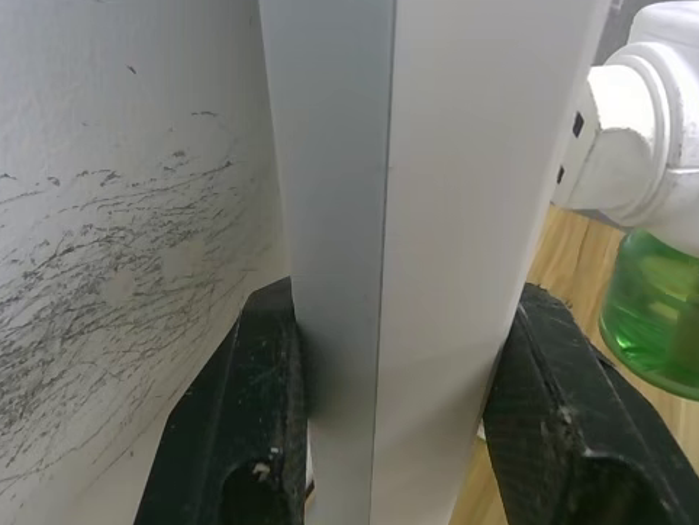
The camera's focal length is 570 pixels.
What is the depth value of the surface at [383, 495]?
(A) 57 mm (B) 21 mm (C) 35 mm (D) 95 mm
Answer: (D) 95 mm
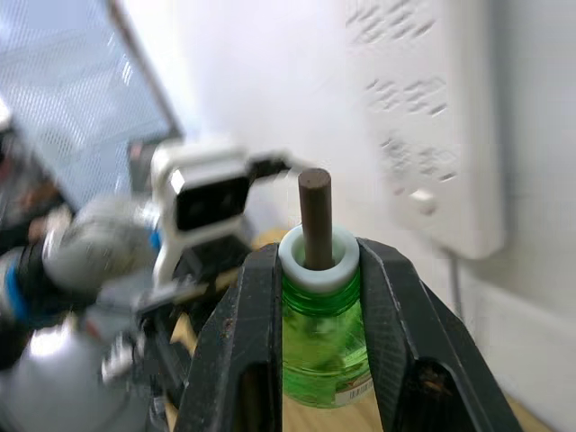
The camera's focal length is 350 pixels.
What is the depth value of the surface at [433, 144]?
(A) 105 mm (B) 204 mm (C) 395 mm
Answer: (B) 204 mm
